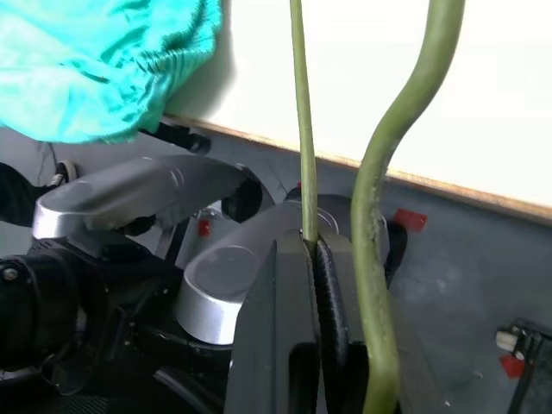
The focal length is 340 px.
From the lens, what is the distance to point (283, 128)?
0.171 m

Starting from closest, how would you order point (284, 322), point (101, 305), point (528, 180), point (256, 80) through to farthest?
1. point (284, 322)
2. point (528, 180)
3. point (256, 80)
4. point (101, 305)

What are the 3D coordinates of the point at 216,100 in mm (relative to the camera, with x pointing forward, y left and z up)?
(188, 30, 58)

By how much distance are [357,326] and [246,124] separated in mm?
139

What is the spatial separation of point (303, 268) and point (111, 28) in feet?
0.678

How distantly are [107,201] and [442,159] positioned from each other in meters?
0.349

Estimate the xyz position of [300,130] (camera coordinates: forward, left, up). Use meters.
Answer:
(0.090, -0.008, 0.020)

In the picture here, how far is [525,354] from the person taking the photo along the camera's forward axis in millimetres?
738

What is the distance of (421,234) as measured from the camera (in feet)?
2.841

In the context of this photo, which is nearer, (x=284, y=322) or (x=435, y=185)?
(x=284, y=322)

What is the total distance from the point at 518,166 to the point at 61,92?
9.58 inches

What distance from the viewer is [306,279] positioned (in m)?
0.071

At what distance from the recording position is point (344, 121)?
0.512ft

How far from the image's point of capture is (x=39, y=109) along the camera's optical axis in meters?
0.217

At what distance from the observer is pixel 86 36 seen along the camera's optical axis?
8.46 inches

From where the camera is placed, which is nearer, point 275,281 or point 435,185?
point 275,281

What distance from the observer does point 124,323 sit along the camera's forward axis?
0.268 metres

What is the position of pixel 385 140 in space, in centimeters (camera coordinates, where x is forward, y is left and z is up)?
(5.8, -1.9, 1.1)

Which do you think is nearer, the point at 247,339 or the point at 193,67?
the point at 247,339

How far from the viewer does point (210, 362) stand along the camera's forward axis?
0.280 m

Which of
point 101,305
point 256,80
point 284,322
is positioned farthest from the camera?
point 101,305

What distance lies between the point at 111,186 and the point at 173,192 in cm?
7.7
